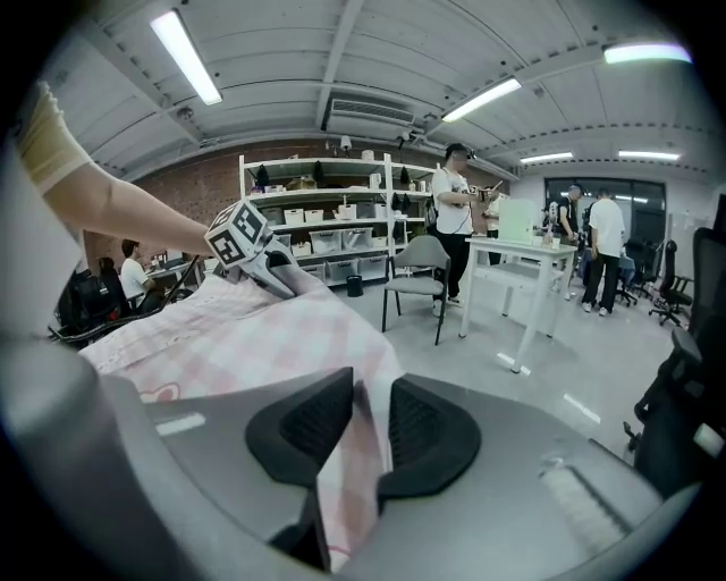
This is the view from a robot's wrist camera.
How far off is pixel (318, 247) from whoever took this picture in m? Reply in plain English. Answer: Approximately 2.16 m.
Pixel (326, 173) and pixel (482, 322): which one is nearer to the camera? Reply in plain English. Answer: pixel (482, 322)
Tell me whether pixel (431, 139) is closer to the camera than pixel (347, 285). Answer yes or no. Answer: No.
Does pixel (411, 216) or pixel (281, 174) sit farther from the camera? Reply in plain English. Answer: Looks like pixel (411, 216).
